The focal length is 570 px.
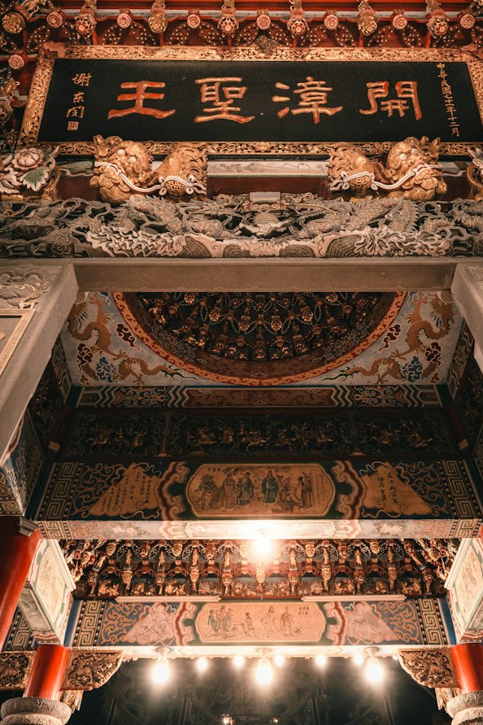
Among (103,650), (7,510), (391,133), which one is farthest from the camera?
(103,650)

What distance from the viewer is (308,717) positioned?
11.9m

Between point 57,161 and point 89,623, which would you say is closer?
point 57,161

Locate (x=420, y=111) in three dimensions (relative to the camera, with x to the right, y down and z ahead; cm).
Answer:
(144, -202, 433)

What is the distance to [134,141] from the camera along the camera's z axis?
4.21 m

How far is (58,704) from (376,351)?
15.4 feet

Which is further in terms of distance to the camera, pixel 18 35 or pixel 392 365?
pixel 392 365

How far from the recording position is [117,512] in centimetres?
548

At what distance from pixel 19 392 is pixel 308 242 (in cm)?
195

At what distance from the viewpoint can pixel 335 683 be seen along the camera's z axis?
11.8 m

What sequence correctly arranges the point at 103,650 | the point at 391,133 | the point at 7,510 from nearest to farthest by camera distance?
1. the point at 391,133
2. the point at 7,510
3. the point at 103,650

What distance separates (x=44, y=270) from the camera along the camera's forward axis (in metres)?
3.61

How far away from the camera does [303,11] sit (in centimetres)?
451

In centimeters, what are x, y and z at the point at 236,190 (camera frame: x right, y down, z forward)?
(-4, -133, 427)

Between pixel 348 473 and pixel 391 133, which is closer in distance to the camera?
pixel 391 133

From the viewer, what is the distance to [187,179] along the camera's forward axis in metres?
4.07

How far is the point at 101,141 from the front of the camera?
4126 mm

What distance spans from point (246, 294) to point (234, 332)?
0.46 metres

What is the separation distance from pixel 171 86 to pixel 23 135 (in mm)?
1248

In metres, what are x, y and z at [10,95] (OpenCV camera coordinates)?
(-1.85, -2.16, 4.43)

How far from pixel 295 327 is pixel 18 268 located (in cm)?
300

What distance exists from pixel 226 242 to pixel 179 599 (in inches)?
180

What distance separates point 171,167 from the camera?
162 inches
